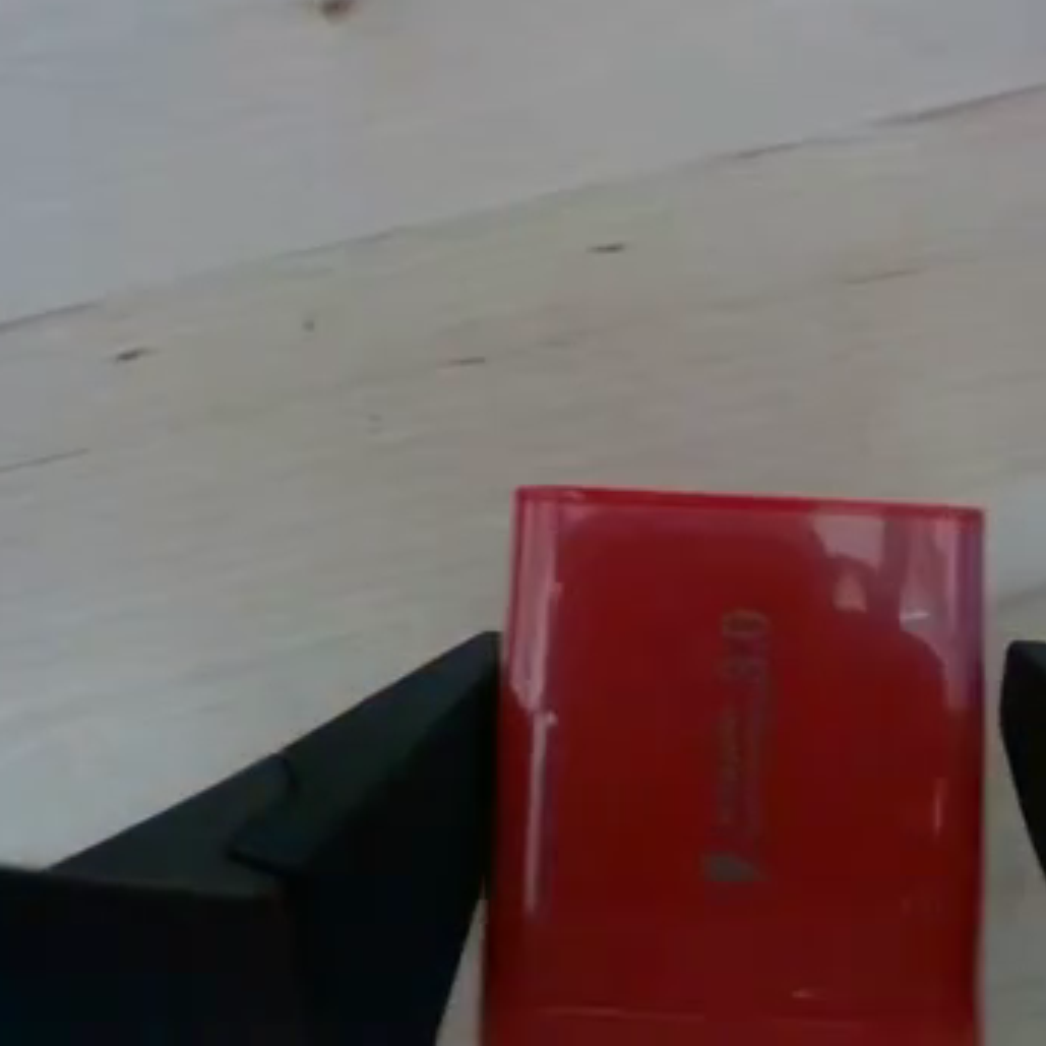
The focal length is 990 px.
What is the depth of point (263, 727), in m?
0.114
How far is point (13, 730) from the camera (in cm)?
11.3
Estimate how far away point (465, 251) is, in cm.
12.2
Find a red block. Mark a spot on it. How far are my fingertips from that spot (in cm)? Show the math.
Where the fingertips would meet: at (756, 680), depth ≈ 11.0 cm
Red block: at (739, 852), depth ≈ 8.7 cm
Ahead = object depth - fingertip depth = 8.7 - 11.0 = -2.3 cm
Right of the fingertips ≈ -0.4 cm
Down from the fingertips ≈ 1.1 cm
Distance = sqrt(ahead^2 + right^2 + down^2) = sqrt((-2.3)^2 + (-0.4)^2 + 1.1^2) = 2.6 cm
